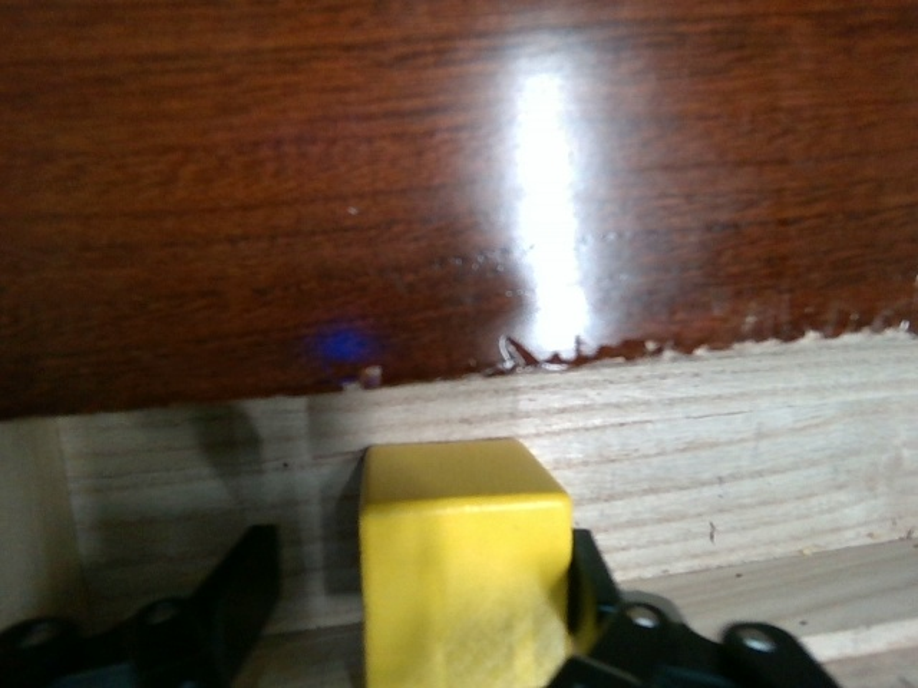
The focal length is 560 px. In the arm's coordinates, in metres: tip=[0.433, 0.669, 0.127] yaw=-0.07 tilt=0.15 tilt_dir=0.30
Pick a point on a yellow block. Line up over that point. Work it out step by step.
Yellow block: pixel (459, 566)
Spot straight below the gripper: (426, 548)
Error right in the picture ≈ 0.005 m
Error up in the picture ≈ 0.011 m (as if seen from straight overhead; perspective puts the point's pixel below the landing spot)
Picture right, in the arm's axes = (cos(yaw), sin(yaw)) = (cos(-0.07), sin(-0.07)) = (0.998, -0.070)
Picture up, in the arm's axes = (-sin(yaw), cos(yaw)) = (0.070, 0.998)
Move = error right * picture right + error up * picture up = 0.005 * (0.998, -0.070) + 0.011 * (0.070, 0.998) = (0.006, 0.011) m
Goal = tip + move = (0.433, 0.669) + (0.006, 0.011) = (0.439, 0.680) m
Distance to move = sqrt(0.006^2 + 0.011^2) = 0.013 m
Lined up to begin with (within 0.02 m)? 0.013 < 0.02, so yes
